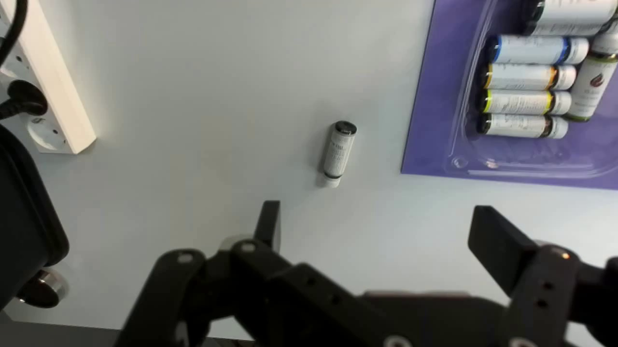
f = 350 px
<question>Of the spot at (533, 153) and the spot at (244, 195), which lies nearer to the camera?</question>
<answer>Going with the spot at (533, 153).</answer>
<question>What's the distance between the spot at pixel (536, 173) and the small bottle at pixel (339, 153) in m?</question>
<answer>The distance is about 0.222 metres.</answer>
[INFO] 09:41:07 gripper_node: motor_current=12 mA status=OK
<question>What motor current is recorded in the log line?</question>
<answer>The recorded motor current is 12 mA.</answer>
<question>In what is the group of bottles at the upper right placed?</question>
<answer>The group of bottles is placed in a purple tray.</answer>
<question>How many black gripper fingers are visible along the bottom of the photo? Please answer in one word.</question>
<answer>Two</answer>
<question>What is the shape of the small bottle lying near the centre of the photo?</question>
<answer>The small bottle is cylindrical.</answer>
